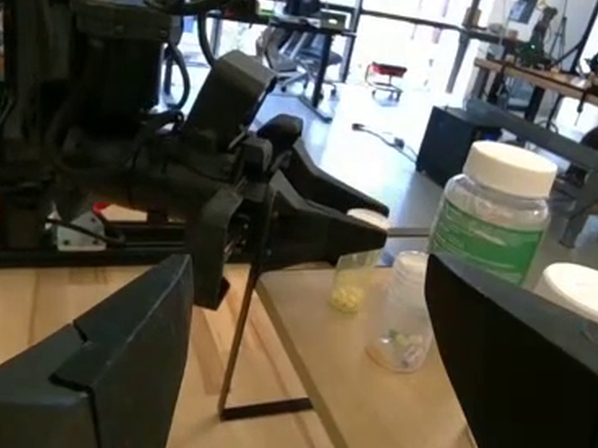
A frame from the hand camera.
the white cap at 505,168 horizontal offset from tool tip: 12.2 centimetres to the right
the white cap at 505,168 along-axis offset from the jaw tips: 18.9 centimetres
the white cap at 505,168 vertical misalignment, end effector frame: 3.8 centimetres down
